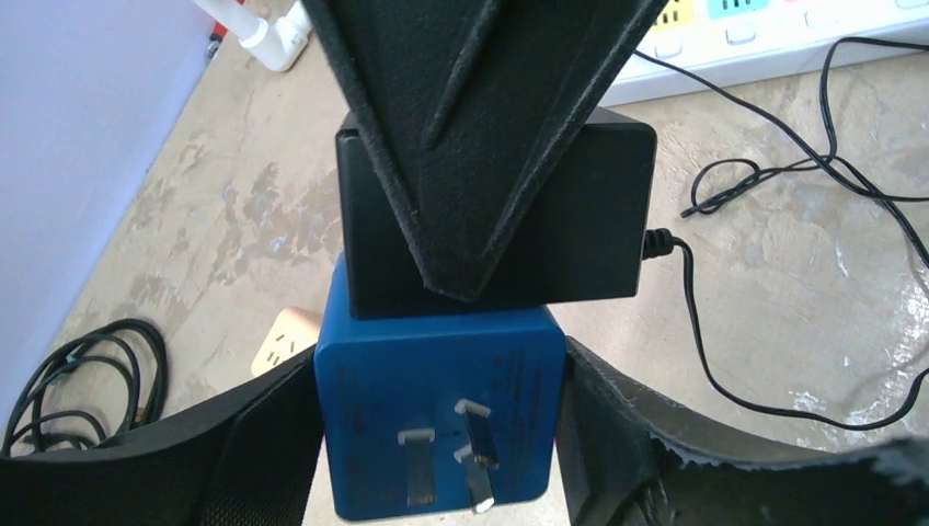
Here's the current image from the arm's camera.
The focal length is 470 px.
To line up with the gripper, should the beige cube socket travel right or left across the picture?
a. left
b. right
b

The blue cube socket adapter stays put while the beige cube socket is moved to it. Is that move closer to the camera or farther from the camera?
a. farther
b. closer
b

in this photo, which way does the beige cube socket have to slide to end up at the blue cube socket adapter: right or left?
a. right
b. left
a

